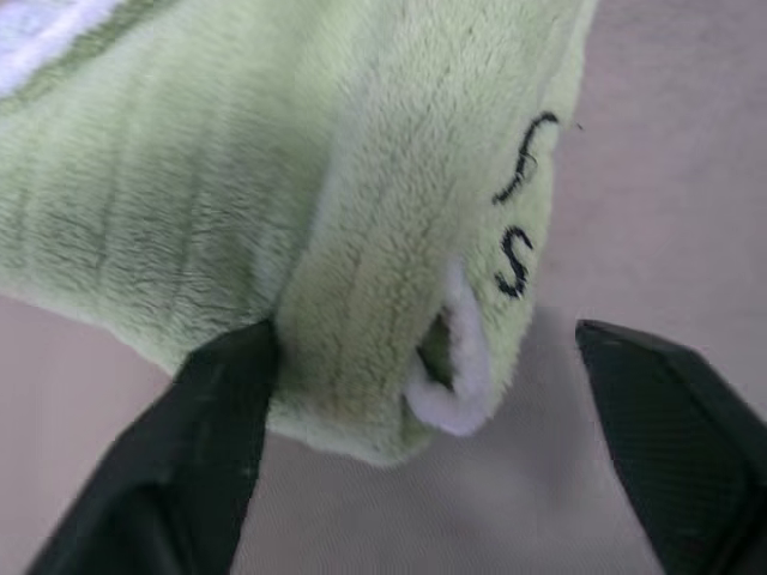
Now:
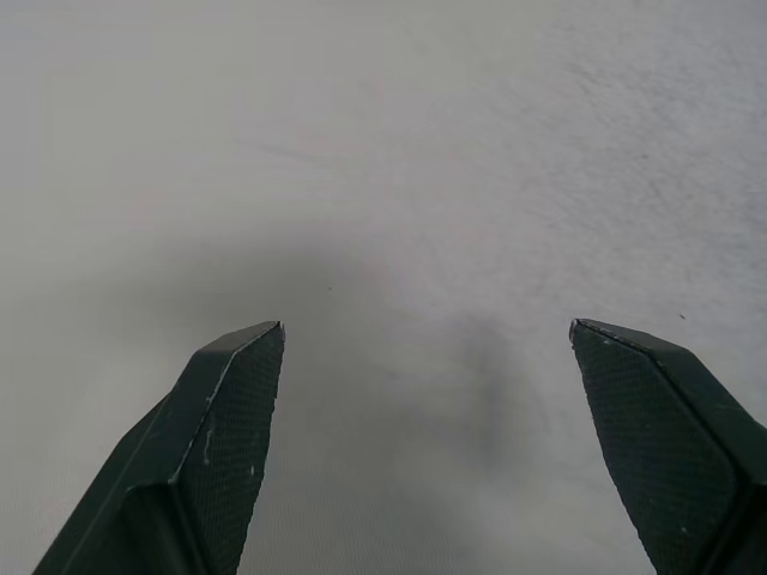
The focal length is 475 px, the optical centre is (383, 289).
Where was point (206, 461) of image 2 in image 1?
on the gripper
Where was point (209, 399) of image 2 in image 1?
on the gripper
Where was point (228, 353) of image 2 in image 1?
on the gripper
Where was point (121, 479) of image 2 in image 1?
on the gripper
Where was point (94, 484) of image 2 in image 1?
on the gripper
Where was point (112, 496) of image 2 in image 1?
on the gripper
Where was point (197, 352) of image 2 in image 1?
on the gripper
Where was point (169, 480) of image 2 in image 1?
on the gripper
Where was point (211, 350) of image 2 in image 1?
on the gripper
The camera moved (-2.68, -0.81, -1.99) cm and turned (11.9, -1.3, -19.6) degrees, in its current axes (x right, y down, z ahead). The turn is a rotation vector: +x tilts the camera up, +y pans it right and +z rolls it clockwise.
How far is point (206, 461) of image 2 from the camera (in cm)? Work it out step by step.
Match in image 1: it moves with the camera, so can't triangulate
Depth ≈ 6.3 cm
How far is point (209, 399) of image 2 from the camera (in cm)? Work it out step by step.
Match in image 1: it moves with the camera, so can't triangulate
Depth ≈ 6.5 cm
